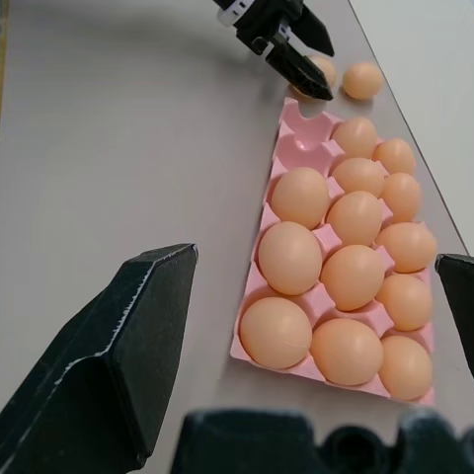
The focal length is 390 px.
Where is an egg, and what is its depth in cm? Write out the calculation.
Position in the image: (348, 351)
Edge pixels: (346, 319), (346, 385)
Size in the image = 385 - 319 = 66 px
True size: about 3.8 cm
Depth = focal length * true size / size in the image = 390 * 3.8 / 66 = 22.5 cm
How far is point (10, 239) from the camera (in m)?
0.21
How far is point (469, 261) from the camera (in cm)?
8.7
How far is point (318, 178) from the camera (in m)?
0.28
